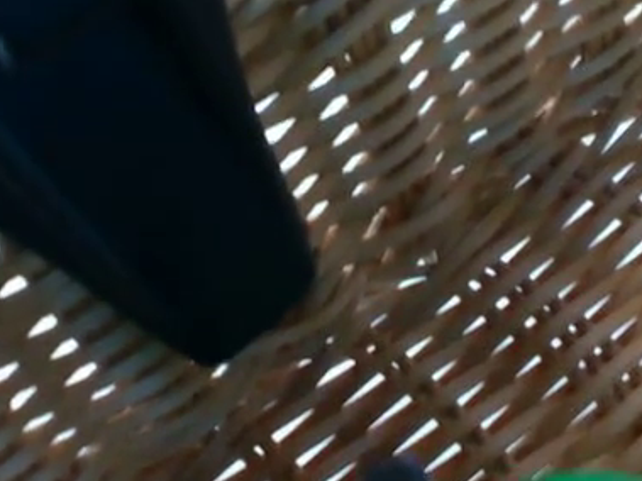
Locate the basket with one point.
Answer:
(546,121)

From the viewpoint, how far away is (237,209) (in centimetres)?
13.6

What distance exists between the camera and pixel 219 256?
0.140m

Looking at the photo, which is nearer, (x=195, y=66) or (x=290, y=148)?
(x=195, y=66)

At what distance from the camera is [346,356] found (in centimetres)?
20.8

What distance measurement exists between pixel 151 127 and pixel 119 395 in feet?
0.241

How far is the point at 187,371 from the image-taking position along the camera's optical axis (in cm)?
18.6

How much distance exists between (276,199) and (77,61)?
0.039m

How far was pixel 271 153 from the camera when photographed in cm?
13.7

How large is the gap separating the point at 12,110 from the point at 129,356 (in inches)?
3.00

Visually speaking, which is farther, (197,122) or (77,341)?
(77,341)

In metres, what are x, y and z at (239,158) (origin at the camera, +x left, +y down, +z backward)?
(0.010, -0.010, -0.131)

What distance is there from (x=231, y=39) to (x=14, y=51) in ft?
0.119

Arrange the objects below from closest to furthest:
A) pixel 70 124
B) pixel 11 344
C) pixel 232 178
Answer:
pixel 70 124 → pixel 232 178 → pixel 11 344

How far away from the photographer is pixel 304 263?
15.2cm

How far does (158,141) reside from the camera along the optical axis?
121mm

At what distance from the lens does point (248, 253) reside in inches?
5.64

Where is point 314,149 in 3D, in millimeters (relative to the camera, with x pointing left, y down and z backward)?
(1, -15, -173)
